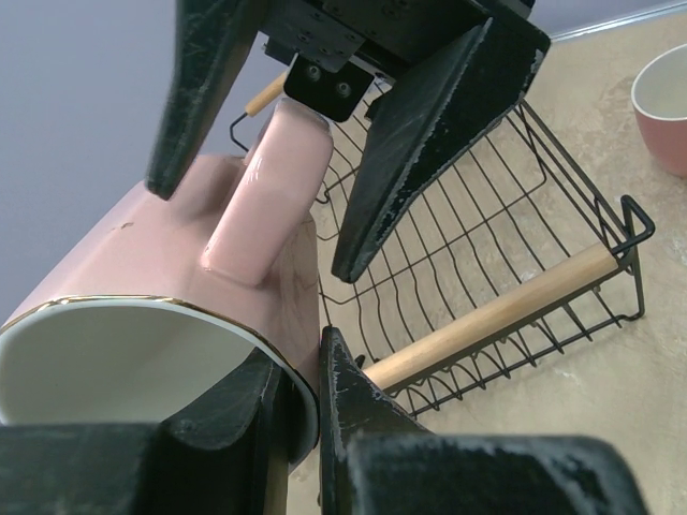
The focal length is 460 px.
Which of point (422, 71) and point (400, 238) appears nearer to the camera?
point (422, 71)

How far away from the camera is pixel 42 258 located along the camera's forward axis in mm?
532

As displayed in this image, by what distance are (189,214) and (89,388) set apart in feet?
0.203

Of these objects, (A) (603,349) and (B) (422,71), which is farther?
(A) (603,349)

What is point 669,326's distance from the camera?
1.329 feet

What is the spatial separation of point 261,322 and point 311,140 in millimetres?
44

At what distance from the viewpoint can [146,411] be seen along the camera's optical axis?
5.87 inches

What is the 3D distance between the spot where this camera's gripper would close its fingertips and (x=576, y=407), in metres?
0.366

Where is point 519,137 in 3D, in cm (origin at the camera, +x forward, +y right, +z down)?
(59.0, 22.1, -15.1)

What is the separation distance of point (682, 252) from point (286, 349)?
450 mm

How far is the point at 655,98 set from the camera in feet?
1.396

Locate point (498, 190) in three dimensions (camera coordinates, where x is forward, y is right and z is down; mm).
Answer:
(566, 188, -81)

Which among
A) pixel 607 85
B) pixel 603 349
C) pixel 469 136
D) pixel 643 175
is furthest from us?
pixel 607 85

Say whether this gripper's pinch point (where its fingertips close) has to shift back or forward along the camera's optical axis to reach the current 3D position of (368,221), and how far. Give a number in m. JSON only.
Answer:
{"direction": "back", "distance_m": 0.019}

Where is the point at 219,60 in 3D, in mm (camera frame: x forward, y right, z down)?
(110, -30, -47)

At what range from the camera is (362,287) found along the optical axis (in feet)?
2.053

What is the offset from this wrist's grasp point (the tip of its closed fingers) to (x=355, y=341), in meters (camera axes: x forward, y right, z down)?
(0.447, 0.027, 0.083)

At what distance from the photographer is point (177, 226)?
0.123 m

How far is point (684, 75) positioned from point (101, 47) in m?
0.636

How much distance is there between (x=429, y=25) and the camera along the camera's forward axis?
14.1 centimetres

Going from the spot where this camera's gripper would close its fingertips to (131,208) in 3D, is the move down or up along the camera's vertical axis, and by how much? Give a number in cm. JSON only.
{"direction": "up", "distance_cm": 3.9}

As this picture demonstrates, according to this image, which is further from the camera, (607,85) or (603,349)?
(607,85)

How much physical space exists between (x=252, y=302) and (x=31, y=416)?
71 mm

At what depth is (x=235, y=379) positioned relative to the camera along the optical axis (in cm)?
9.8

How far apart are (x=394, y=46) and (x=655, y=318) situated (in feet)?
1.263

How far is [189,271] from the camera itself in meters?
0.109

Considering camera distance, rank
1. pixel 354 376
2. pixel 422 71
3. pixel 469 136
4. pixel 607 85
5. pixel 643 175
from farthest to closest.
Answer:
1. pixel 607 85
2. pixel 643 175
3. pixel 422 71
4. pixel 469 136
5. pixel 354 376
